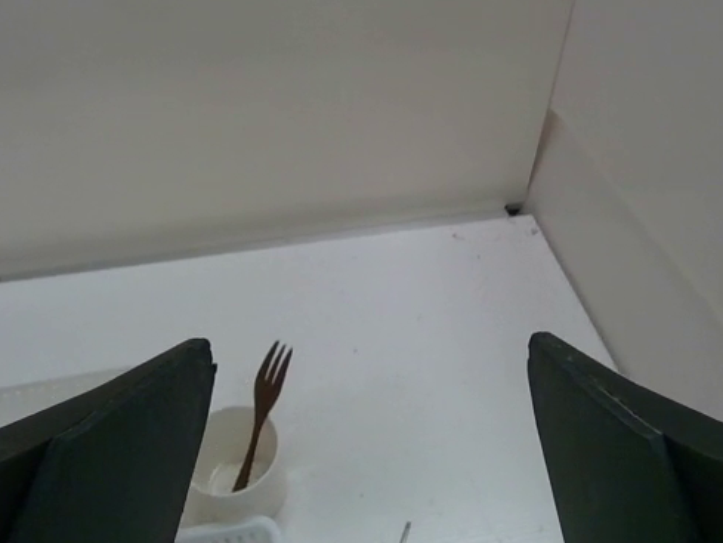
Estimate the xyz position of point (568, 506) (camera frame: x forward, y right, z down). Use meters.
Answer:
(0.115, 0.042, 0.047)

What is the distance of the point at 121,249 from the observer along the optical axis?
0.725 m

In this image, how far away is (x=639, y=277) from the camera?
561 mm

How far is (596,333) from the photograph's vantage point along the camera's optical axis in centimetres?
62.8

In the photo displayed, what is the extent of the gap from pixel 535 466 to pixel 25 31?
1.950 feet

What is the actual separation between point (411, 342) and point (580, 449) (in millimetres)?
517

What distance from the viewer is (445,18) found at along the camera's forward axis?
578 millimetres

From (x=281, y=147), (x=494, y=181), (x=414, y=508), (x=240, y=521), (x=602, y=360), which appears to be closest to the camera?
(x=240, y=521)

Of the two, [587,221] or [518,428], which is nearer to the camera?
[518,428]

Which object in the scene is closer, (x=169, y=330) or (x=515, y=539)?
(x=515, y=539)

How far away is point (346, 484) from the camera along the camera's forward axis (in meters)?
0.517

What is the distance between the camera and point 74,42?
21.03 inches

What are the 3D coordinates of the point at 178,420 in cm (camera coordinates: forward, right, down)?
(12.6, -3.9, 3.2)

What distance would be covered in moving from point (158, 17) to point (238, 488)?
0.419 m

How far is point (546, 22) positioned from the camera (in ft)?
1.971

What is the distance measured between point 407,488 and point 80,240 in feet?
1.564

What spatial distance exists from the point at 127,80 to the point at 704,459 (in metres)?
0.604

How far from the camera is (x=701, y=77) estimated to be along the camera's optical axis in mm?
443

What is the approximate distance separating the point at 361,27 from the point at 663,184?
1.051 feet

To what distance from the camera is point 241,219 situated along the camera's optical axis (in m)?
0.726

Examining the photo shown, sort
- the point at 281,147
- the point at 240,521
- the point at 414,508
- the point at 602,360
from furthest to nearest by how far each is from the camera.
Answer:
the point at 281,147
the point at 602,360
the point at 414,508
the point at 240,521

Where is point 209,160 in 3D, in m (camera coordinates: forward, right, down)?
(0.653, -0.167, -0.122)

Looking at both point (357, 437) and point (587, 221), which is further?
point (587, 221)
